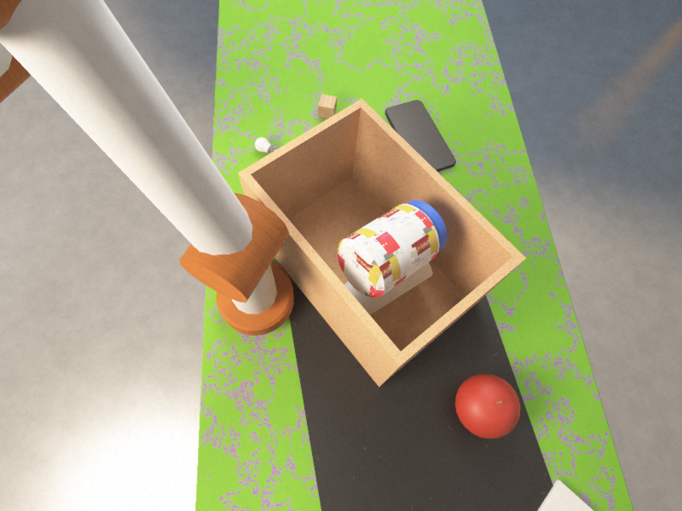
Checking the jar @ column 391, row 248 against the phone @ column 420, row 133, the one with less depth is the jar.
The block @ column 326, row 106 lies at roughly 78 cm from the camera.
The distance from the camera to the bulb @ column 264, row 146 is 74 cm.
